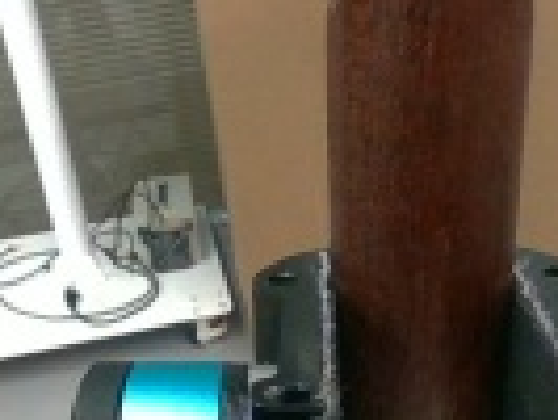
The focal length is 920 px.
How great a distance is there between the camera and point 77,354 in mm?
2103

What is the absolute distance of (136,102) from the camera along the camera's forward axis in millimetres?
2432

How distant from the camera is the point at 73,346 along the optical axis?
6.655 ft

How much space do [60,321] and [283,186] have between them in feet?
2.005

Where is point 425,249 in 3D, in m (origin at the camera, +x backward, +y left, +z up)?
(-0.089, -0.014, -0.004)

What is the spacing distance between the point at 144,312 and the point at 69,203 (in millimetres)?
342

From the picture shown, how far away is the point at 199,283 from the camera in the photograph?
86.14 inches

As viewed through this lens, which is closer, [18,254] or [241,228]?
[241,228]

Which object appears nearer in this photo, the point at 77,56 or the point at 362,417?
the point at 362,417

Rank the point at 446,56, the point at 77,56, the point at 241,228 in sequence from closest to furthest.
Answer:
the point at 446,56
the point at 241,228
the point at 77,56

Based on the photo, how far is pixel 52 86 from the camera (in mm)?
2114

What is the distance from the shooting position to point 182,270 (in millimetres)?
2256

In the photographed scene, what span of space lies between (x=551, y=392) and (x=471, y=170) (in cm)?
2.2

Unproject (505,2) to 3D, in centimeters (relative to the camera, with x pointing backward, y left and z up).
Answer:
(-8.2, -2.0, 1.8)

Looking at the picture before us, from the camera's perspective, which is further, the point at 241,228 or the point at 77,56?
the point at 77,56

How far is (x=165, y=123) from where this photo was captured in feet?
8.093

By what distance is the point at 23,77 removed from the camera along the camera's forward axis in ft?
6.825

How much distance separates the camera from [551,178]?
1.991m

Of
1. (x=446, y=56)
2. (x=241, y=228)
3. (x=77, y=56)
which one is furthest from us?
(x=77, y=56)

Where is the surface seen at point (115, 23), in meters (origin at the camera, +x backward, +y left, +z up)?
(-2.352, 0.407, 0.461)

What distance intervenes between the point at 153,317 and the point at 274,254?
320 mm

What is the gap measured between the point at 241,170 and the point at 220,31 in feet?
0.948
